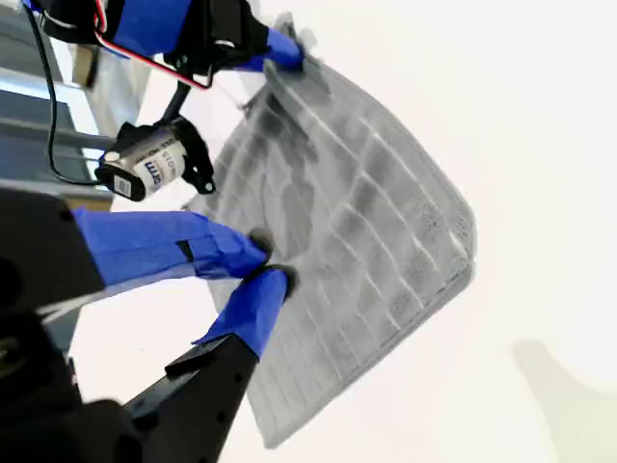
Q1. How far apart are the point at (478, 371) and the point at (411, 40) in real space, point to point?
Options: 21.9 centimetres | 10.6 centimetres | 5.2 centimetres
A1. 21.9 centimetres

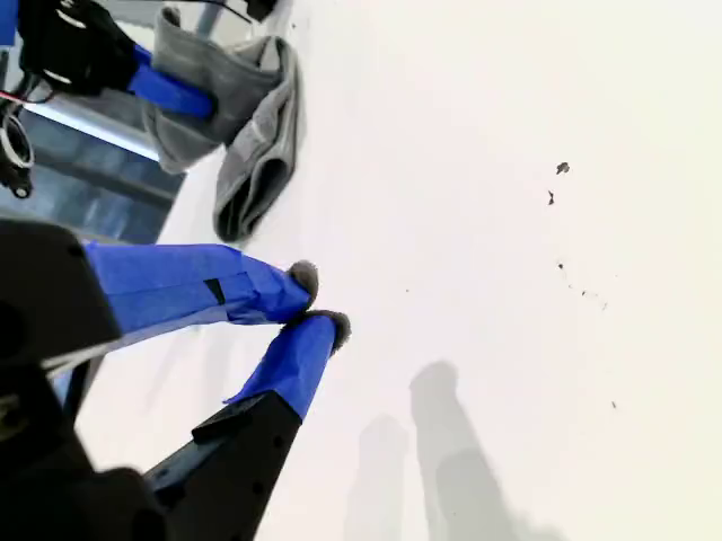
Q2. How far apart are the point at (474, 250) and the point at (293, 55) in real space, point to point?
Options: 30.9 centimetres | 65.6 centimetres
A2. 30.9 centimetres

